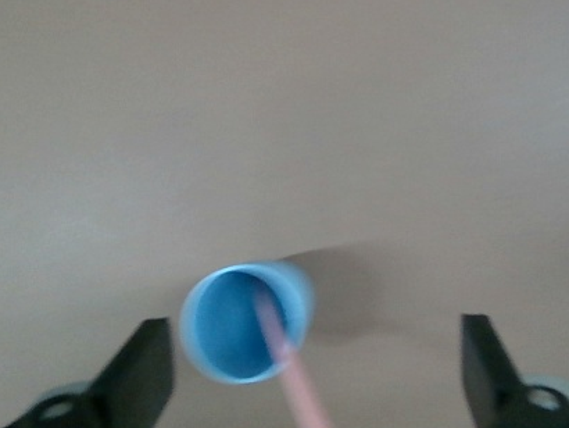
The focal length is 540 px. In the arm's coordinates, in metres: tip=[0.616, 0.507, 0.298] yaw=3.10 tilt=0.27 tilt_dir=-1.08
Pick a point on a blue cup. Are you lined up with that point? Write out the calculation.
Blue cup: at (221, 336)
Going straight down, the gripper lands at: (386, 245)
Offset right in the image ≈ -0.114 m
Offset up in the image ≈ -0.058 m
Image right, in the arm's axes = (cos(yaw), sin(yaw)) = (cos(3.10), sin(3.10)) = (-0.999, 0.042)
Image up, in the arm's axes = (-sin(yaw), cos(yaw)) = (-0.042, -0.999)
Move = offset right * image right + offset up * image up = -0.114 * (-0.999, 0.042) + (-0.058) * (-0.042, -0.999) = (0.116, 0.053) m
New position = tip + move = (0.616, 0.507) + (0.116, 0.053) = (0.732, 0.560) m
Distance to move = sqrt(0.116^2 + 0.053^2) = 0.128 m
Lined up (within 0.02 m)? 0.128 >= 0.02, so no
